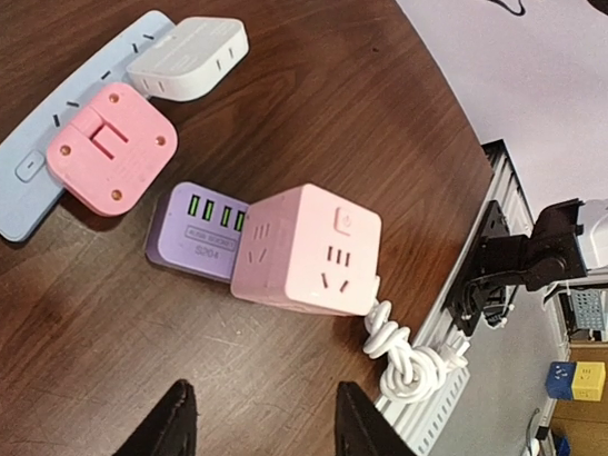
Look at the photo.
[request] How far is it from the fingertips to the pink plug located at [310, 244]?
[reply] 9.7 centimetres.
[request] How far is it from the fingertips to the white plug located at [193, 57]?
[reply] 16.8 centimetres.
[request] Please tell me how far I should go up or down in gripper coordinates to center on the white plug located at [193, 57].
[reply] Up by 8.1 centimetres.
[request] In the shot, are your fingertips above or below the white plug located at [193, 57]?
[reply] Below.
